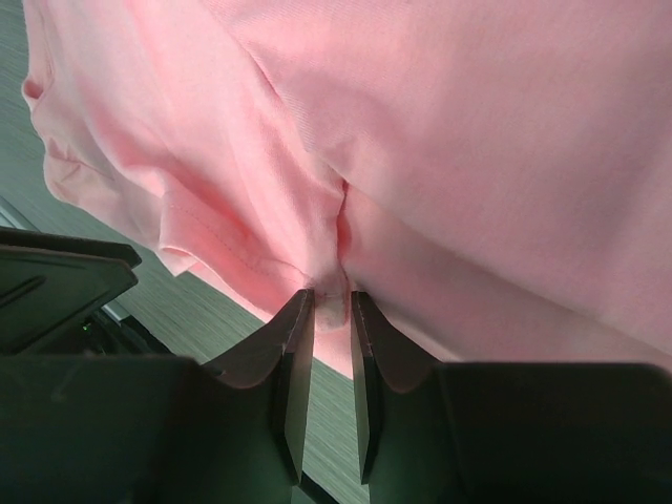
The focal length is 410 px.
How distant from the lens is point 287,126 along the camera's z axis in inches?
5.04

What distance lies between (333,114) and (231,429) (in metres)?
0.090

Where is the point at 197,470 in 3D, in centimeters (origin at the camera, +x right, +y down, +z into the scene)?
(-1.4, 2.3, 4.2)

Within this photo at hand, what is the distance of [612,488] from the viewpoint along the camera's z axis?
2.9 cm

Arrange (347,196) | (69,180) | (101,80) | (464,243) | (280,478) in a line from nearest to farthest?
(280,478) → (464,243) → (347,196) → (101,80) → (69,180)

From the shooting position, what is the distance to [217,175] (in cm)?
16.9

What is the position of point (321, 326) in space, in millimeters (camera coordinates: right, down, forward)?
(-6, 29, 163)

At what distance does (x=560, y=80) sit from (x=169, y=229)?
146 millimetres

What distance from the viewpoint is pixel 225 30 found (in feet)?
0.438

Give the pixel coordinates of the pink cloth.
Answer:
(441, 137)

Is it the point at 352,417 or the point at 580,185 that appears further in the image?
the point at 352,417

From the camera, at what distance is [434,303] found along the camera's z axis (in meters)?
0.128

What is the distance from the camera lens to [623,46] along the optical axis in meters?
0.079

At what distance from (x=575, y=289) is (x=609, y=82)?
0.152 ft

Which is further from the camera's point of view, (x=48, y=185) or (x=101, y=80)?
(x=48, y=185)

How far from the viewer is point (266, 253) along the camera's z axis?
166 millimetres

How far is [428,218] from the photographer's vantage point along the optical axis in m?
0.113

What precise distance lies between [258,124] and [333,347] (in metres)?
0.091
